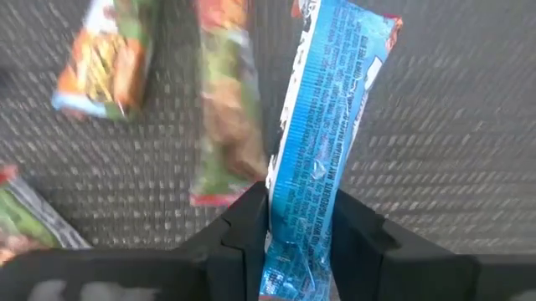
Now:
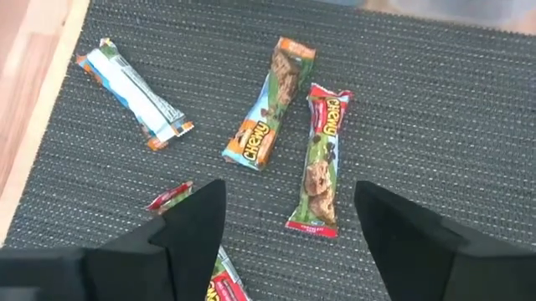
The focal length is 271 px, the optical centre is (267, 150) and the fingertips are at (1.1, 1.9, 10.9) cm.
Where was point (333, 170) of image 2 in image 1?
[249, 92]
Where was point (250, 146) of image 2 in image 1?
[97, 78]
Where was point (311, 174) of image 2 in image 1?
[214, 104]
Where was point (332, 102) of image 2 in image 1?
out of view
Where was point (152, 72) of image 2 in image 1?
out of view
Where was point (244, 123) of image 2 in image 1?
[79, 38]
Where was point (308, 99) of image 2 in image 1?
out of view
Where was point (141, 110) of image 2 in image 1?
out of view
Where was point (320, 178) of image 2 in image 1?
[230, 109]
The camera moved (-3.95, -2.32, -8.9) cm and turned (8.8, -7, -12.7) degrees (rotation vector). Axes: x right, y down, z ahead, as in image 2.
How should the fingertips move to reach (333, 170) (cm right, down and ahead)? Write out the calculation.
Match in image 1: (249, 92)
Lens distortion: small
Without the rotation = (249, 92) rotated by (-8.8, 7, 12.7) degrees = (290, 135)
Parallax in x = 290 - 333 = -43 px
Pixels from centre = 290 - 267 = 23 px
Depth = (focal length × move right - pixels from centre × move ahead) / parallax = (271 × (-3.95) - 23 × (-8.9)) / (-43) = (-1070.45 - (-204.7)) / (-43) = -865.75 / (-43) = 20.1 cm
Right of the camera = (x - centre x) × depth / focal length = (333 - 267) × 20.1 / 271 = 4.9 cm
Down from the camera = (y - centre y) × depth / focal length = (170 - 150) × 20.1 / 271 = 1.5 cm
From the fingertips = (right, down, depth) - fingertips = (4.9, 1.5, 20.1) - (1.1, 1.9, 10.9) = (3.8, -0.4, 9.2) cm
If I closed now, would that point be between the fingertips? no
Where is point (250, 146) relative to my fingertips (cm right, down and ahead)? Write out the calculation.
Match in image 1: (97, 78)
Lens distortion: small
Without the rotation = (97, 78) rotated by (-8.8, 7, 12.7) degrees = (158, 95)
Parallax in x = 158 - 250 = -92 px
Pixels from centre = 158 - 267 = -109 px
Depth = (focal length × move right - pixels from centre × move ahead) / parallax = (271 × (-3.95) - (-109) × (-8.9)) / (-92) = (-1070.45 - 970.1) / (-92) = -2040.55 / (-92) = 22.2 cm
Right of the camera = (x - centre x) × depth / focal length = (250 - 267) × 22.2 / 271 = -1.4 cm
Down from the camera = (y - centre y) × depth / focal length = (146 - 150) × 22.2 / 271 = -0.3 cm
From the fingertips = (right, down, depth) - fingertips = (-1.4, -0.3, 22.2) - (1.1, 1.9, 10.9) = (-2.5, -2.2, 11.3) cm
If I closed now, would that point be between the fingertips? no
